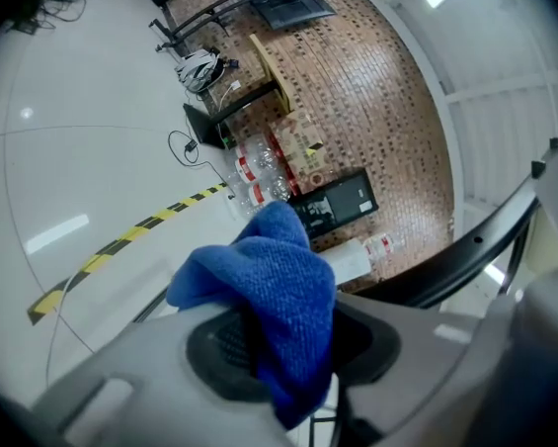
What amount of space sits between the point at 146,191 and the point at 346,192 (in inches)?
48.20

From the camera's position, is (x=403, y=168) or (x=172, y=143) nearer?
(x=172, y=143)

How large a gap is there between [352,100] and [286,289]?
1.798 meters

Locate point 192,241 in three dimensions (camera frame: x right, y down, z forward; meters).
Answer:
(-0.398, 0.084, 0.637)

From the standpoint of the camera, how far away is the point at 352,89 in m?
1.093

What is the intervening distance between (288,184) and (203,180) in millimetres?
601

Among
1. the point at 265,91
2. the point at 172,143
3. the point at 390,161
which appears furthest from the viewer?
the point at 390,161

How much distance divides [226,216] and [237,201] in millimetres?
198

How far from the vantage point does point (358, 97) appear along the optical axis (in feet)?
3.658

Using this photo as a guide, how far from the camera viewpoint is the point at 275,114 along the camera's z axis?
1275mm

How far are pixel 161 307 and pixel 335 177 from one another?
1.235 m

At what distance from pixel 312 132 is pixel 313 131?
0.035 ft

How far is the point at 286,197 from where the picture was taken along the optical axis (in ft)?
3.781

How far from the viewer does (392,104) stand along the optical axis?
1.074 m

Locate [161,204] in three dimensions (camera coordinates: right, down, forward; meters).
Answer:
(-0.501, -0.080, 0.550)

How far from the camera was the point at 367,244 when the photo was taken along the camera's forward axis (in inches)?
56.48

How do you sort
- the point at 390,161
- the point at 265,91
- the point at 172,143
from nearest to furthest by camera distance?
the point at 172,143
the point at 265,91
the point at 390,161

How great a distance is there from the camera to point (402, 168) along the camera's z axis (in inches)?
51.68

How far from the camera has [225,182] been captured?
3.735 ft

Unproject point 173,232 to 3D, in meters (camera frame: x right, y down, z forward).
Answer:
(-0.443, 0.040, 0.560)

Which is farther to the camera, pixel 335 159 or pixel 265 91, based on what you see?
pixel 335 159

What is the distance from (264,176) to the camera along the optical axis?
1112 mm

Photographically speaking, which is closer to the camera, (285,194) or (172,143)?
(172,143)
